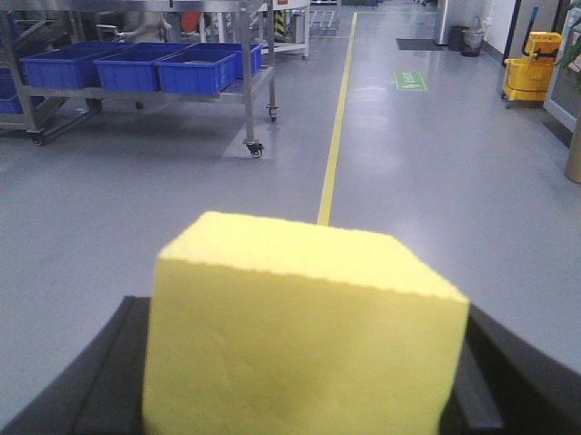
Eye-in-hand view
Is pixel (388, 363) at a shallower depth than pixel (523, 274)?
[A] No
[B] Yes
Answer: [B]
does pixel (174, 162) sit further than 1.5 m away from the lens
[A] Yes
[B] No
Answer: [A]
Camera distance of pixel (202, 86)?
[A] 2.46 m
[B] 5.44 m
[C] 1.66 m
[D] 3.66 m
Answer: [A]
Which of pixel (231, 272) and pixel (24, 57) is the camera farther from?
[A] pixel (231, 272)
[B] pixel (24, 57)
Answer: [B]
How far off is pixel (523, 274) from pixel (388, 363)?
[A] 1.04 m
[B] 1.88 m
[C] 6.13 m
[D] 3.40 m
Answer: [B]
